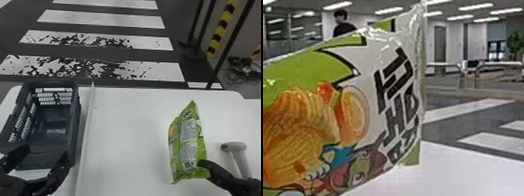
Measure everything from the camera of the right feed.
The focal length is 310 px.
Pixel (460, 129) vs pixel (494, 35): is the first one farther from the camera?
Options: Yes | No
Answer:
No
Estimate the real-world distance between pixel (460, 129) and pixel (380, 180).
Options: 174 centimeters | 380 centimeters
Answer:
380 centimeters
From where this photo was taken, how far away is pixel (481, 49)?
Options: 1998 centimeters | 3993 centimeters | 7980 centimeters | 1000 centimeters
Answer:
1000 centimeters
How much distance separates the camera from pixel (430, 153)?
Options: 61 centimeters | 13 centimeters | 28 centimeters
Answer:
61 centimeters
Tell me the distance from the camera to pixel (513, 130).
Options: 410 centimeters | 232 centimeters
Answer:
410 centimeters
From where this photo was taken, how far away is pixel (511, 186)?
Options: 24 centimeters | 46 centimeters
Answer:
46 centimeters
